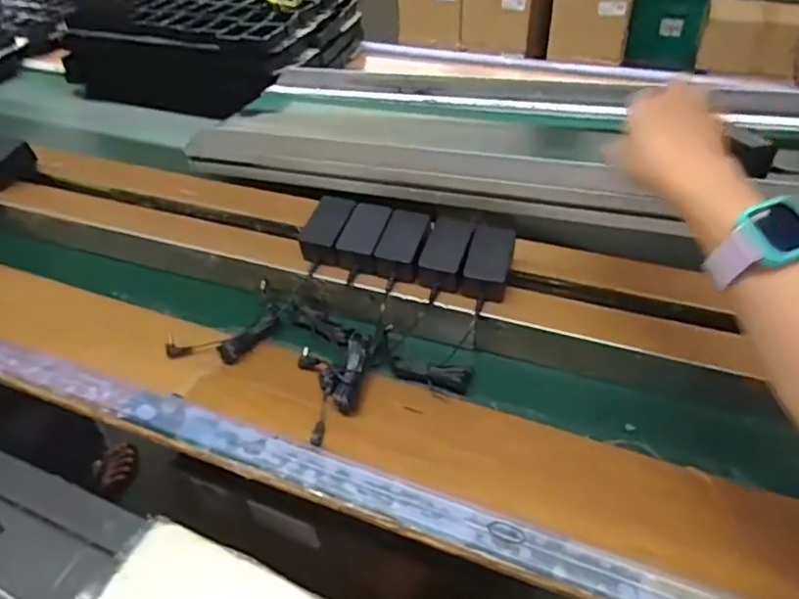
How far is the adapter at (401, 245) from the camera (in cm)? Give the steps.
Opposite edges: (410, 211), (389, 278)
Physical span ~ 7.5 cm
Span in pixels = sqrt((410 - 389)**2 + (278 - 211)**2) = 70 px
Focal length ~ 600 px
Distance = focal length * physical span / span in pixels = 600 * 7.5 / 70 = 64.3 cm
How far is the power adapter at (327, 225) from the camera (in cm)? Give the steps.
Opposite edges: (335, 196), (311, 262)
Physical span ~ 7.7 cm
Span in pixels = sqrt((335 - 311)**2 + (262 - 196)**2) = 70 px
Distance = focal length * physical span / span in pixels = 600 * 7.7 / 70 = 66.0 cm
